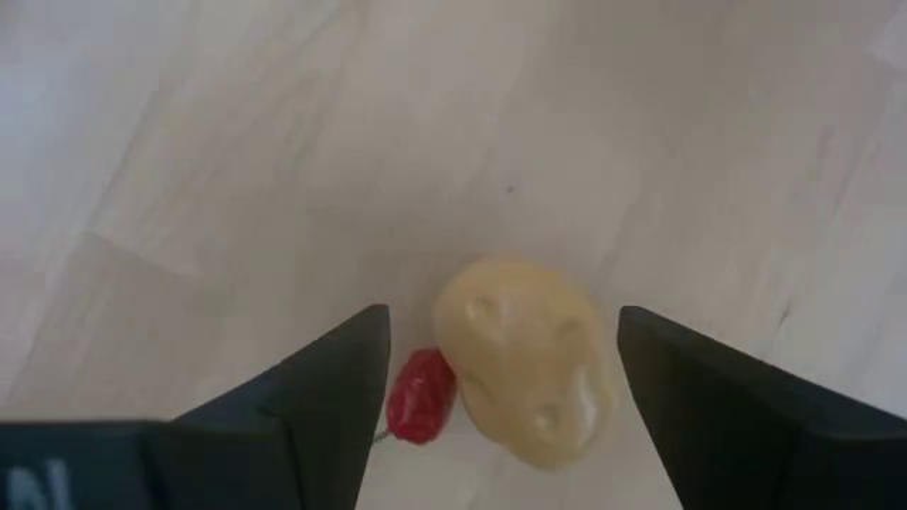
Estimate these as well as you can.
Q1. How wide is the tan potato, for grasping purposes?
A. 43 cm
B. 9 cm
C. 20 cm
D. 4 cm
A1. D

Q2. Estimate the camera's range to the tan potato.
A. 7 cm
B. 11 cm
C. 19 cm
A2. B

